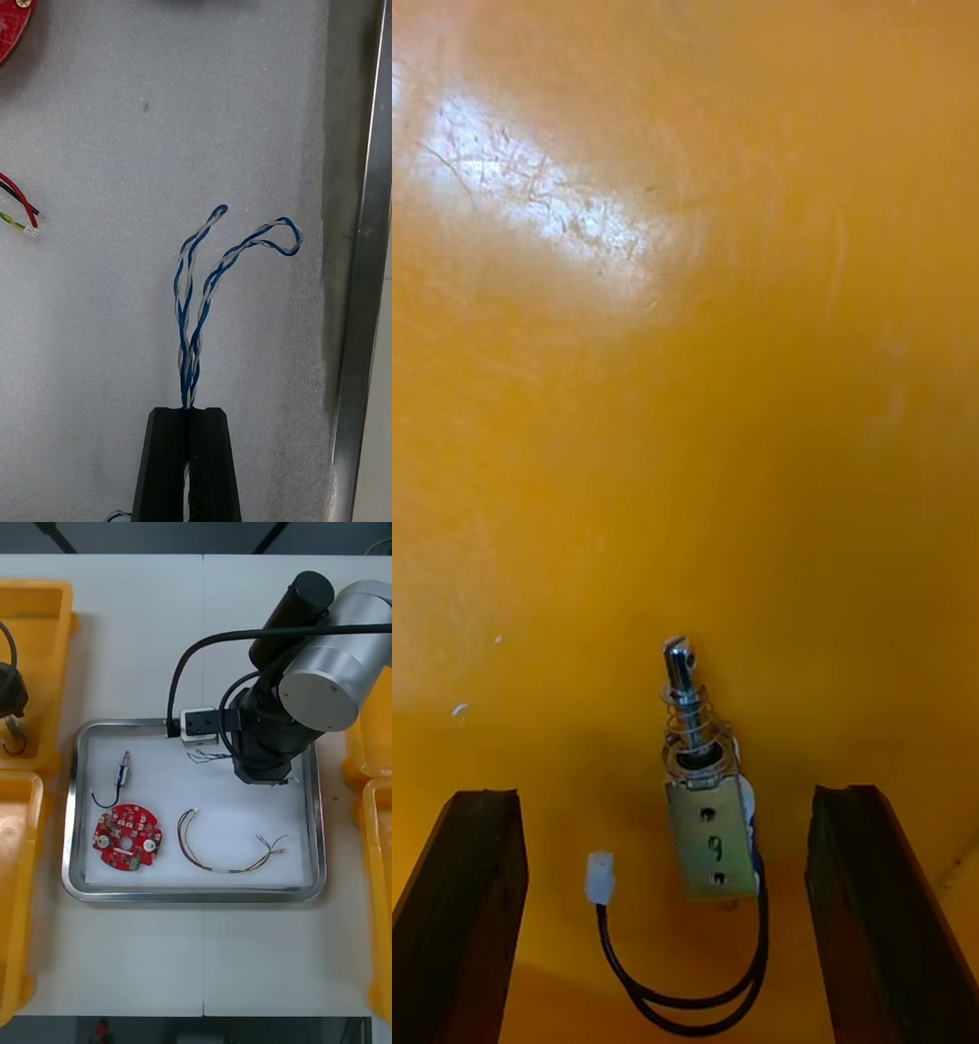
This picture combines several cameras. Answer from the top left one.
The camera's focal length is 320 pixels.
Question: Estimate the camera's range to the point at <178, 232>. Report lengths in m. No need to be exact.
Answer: Approximately 0.14 metres

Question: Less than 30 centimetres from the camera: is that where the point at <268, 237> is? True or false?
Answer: True

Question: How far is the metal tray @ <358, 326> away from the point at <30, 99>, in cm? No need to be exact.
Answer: Approximately 17 centimetres

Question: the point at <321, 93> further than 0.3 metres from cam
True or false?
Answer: False

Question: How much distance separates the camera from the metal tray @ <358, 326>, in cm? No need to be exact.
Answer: Approximately 14 centimetres

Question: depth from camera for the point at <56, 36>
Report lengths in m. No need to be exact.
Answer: Approximately 0.13 metres

